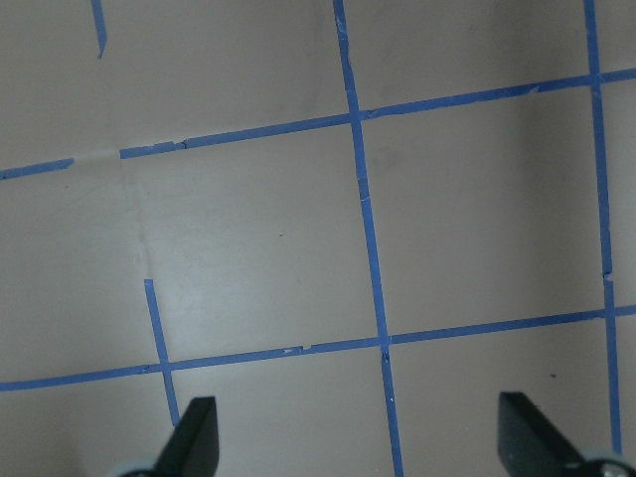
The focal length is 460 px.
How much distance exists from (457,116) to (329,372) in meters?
0.303

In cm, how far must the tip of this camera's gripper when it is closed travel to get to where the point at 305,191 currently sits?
34.2

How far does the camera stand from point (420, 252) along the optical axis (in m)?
0.487

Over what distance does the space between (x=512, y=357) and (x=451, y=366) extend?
0.213 feet

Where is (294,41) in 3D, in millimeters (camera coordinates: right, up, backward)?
(-25, 198, -463)

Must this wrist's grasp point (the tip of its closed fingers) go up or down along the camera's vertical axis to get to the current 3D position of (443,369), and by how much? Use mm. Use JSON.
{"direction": "down", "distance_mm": 85}

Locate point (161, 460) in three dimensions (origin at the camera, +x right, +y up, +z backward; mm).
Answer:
(-38, -53, -111)

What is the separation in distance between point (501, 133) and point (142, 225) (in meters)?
0.386

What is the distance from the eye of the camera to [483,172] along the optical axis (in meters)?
0.471

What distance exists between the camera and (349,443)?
1.712 ft

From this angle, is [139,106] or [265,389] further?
[265,389]

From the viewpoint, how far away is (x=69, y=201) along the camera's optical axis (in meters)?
0.498

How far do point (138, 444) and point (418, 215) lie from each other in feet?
1.358

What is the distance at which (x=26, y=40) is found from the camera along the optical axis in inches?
18.75

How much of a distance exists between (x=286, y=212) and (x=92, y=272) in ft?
0.740

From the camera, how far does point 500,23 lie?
45.0 cm

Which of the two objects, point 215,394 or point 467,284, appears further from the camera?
point 215,394

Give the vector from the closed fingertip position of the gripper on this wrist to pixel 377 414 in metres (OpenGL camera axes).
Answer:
(0.052, -0.139, -0.355)

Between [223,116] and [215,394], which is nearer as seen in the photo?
[223,116]

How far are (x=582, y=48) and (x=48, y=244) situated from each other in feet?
1.938

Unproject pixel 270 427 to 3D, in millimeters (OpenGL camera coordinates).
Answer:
(-56, -215, -524)

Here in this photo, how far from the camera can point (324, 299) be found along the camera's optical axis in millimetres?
500

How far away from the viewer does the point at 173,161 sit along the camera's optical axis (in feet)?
1.596

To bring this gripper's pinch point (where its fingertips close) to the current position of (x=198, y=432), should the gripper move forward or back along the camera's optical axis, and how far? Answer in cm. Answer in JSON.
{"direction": "back", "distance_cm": 3.6}

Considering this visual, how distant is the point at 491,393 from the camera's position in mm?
505
